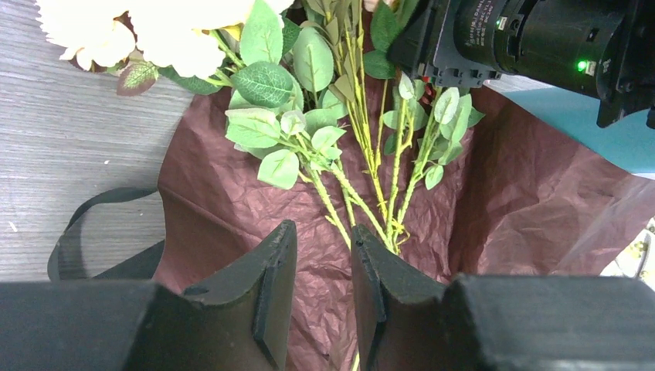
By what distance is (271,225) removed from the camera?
0.305 meters

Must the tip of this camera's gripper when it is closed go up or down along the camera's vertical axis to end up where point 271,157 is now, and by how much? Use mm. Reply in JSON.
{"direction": "up", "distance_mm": 41}

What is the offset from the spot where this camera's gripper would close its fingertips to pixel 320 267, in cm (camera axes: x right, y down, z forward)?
(-0.4, 6.2, 18.5)

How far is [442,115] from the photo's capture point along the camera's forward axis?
0.347m

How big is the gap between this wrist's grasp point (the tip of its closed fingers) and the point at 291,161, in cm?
12.5

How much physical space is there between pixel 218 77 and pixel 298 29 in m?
0.072

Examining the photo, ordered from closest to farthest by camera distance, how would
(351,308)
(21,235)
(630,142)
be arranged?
(21,235) < (630,142) < (351,308)

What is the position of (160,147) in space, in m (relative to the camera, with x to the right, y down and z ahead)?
(-0.129, -0.031, 0.257)

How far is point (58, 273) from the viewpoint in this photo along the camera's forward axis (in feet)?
0.754

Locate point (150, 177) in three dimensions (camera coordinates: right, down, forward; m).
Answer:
(-0.137, -0.008, 0.256)

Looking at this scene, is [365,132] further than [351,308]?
No

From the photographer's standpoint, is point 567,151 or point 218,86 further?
point 567,151

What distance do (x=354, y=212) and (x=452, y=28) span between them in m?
0.187

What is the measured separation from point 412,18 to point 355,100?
8.0 cm

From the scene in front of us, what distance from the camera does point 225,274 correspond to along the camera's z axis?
0.084 meters

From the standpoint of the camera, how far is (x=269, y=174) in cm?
25.8

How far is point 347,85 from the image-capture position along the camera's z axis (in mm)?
284

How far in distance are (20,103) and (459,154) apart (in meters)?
0.396

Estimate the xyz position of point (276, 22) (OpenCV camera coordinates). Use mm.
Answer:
(-34, -110, 221)

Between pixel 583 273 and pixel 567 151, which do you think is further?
pixel 583 273

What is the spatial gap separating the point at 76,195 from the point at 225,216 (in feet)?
0.344

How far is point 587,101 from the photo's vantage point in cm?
30.1

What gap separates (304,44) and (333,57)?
1.06 inches

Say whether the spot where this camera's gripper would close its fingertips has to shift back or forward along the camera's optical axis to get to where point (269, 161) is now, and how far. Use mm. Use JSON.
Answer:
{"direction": "forward", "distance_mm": 108}

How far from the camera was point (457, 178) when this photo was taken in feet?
1.300

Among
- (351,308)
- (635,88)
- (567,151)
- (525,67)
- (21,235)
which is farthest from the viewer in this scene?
(351,308)

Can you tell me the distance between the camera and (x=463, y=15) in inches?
8.79
